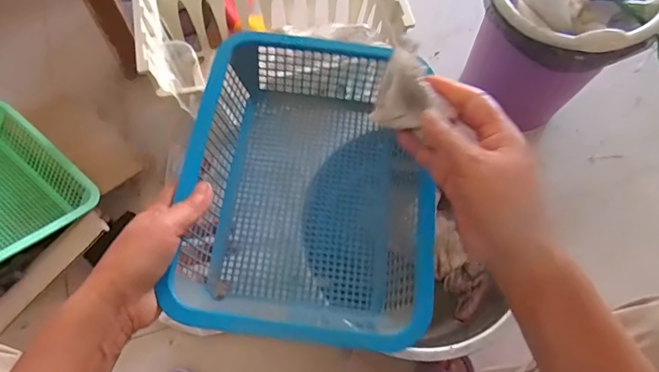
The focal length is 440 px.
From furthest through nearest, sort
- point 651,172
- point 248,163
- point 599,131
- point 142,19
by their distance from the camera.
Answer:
point 599,131
point 651,172
point 142,19
point 248,163

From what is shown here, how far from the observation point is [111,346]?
30.3cm

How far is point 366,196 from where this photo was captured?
1.496 feet

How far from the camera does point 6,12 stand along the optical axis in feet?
3.52

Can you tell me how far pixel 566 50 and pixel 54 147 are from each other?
843 millimetres

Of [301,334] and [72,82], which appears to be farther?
[72,82]

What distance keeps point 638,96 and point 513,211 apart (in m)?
0.97

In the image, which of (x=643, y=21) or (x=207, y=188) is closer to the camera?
(x=207, y=188)

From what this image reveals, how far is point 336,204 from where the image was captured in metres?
0.45

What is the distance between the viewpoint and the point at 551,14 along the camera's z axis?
0.69 m

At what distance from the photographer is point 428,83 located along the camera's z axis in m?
0.34

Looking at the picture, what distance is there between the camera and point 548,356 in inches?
10.42

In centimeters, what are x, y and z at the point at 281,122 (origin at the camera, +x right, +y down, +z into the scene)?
(-5.4, -7.1, 48.6)

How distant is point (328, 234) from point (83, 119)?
55.8 centimetres

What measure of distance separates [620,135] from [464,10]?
467mm

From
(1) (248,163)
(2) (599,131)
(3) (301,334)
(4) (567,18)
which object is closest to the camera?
(3) (301,334)

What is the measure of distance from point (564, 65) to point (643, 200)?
0.42 m

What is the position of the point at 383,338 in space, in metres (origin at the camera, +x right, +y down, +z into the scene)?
(0.041, 0.117, 0.346)

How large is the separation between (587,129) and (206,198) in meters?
1.00

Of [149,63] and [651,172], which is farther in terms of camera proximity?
[651,172]

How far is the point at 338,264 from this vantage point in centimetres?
42.9

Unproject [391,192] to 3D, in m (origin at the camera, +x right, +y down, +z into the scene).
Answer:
(0.063, 0.007, 0.453)

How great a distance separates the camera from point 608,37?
0.66m
